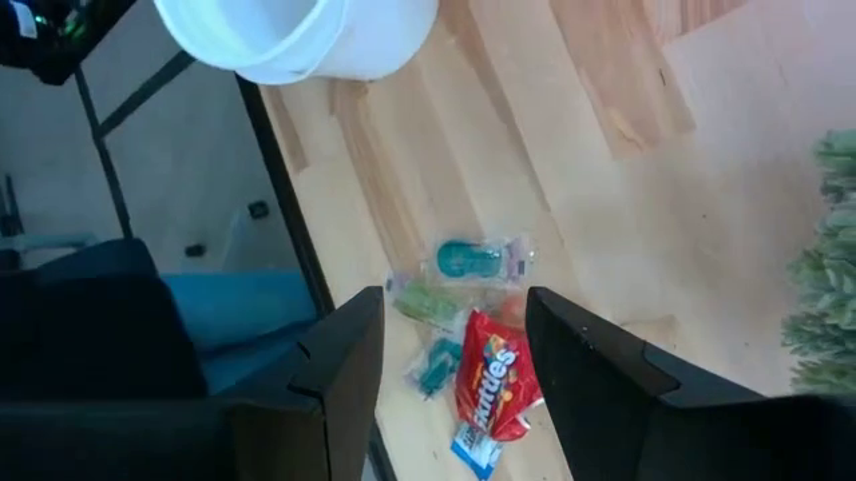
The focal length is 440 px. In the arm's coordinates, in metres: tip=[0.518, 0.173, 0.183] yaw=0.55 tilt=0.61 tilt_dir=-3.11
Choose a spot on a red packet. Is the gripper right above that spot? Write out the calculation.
Red packet: at (494, 374)
Going straight down, the gripper lands at: (596, 252)
Offset right in the picture ≈ -0.052 m
Offset up in the picture ≈ -0.075 m
Picture right, in the arm's axes = (cos(yaw), sin(yaw)) = (cos(0.55), sin(0.55)) = (0.853, 0.523)
Picture up, in the arm's axes = (-sin(yaw), cos(yaw)) = (-0.523, 0.853)
Move = offset right × picture right + offset up × picture up = -0.052 × (0.853, 0.523) + (-0.075) × (-0.523, 0.853) = (-0.005, -0.091) m
Target = tip + move = (0.518, 0.173) + (-0.005, -0.091) = (0.513, 0.082) m
Length of the move = √((-0.005)² + (-0.091)²) = 0.091 m
Lined up (within 0.02 m)? 0.091 ≥ 0.02, so no
